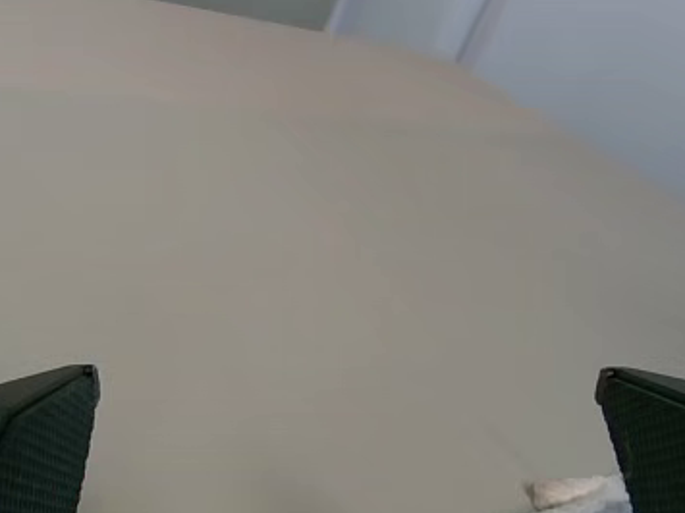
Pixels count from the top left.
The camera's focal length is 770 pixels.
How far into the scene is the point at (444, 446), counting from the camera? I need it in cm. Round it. 25 cm, roughly.
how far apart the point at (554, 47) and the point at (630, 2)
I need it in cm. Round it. 9 cm
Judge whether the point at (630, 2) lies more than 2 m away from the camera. no
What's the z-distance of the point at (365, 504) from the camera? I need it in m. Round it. It's roughly 0.21 m from the lens.
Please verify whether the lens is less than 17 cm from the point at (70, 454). yes
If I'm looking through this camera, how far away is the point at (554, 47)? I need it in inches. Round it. The camera is 36 in from the point at (554, 47).
